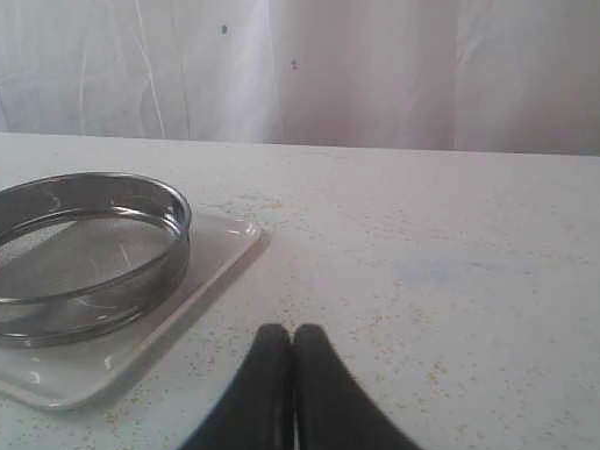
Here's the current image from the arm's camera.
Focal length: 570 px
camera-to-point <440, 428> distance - 34 cm.
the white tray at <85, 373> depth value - 39 cm.
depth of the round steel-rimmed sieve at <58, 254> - 54 cm.
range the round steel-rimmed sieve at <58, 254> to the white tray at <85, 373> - 18 cm.
